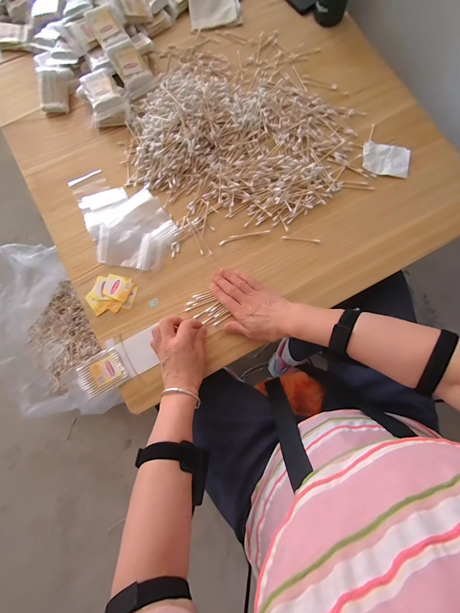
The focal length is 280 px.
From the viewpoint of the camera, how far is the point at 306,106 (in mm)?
527

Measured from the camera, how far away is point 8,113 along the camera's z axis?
0.543 m

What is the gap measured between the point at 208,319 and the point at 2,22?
0.746 m

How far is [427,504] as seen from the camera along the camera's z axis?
187 millimetres

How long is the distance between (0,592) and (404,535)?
139.1 centimetres

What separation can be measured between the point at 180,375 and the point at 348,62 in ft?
2.178

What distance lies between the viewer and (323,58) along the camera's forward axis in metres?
0.547

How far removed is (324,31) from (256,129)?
257mm

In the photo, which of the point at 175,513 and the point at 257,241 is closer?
the point at 175,513

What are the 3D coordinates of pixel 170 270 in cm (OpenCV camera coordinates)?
(-10.6, -6.5, 49.3)

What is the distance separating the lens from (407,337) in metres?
0.324

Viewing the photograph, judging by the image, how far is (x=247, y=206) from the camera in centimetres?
50.4

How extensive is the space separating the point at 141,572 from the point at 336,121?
2.332 feet

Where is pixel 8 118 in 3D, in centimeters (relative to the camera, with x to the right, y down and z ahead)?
(-44.4, -37.6, 54.3)

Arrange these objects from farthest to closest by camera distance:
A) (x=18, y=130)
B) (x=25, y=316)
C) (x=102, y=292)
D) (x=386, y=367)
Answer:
(x=25, y=316) → (x=18, y=130) → (x=102, y=292) → (x=386, y=367)

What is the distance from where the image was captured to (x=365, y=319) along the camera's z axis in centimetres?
35.9

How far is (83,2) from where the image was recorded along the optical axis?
0.525 metres

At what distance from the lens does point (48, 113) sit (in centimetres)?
53.5

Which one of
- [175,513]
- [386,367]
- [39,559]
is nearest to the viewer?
[175,513]

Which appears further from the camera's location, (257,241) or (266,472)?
(257,241)

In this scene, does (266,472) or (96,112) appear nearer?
(266,472)

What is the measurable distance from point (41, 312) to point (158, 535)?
84.0 centimetres

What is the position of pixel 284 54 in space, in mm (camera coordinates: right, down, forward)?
(110, -509, 553)
